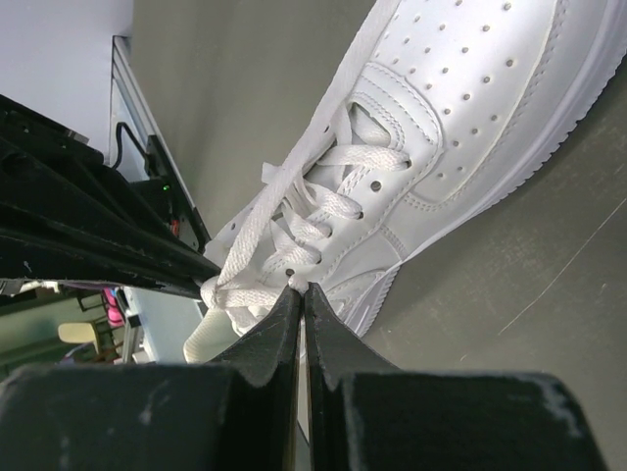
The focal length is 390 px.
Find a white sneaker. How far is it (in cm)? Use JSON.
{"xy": [452, 97], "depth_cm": 12.7}
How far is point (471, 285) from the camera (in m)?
0.203
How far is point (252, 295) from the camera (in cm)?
16.1
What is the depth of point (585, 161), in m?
0.151
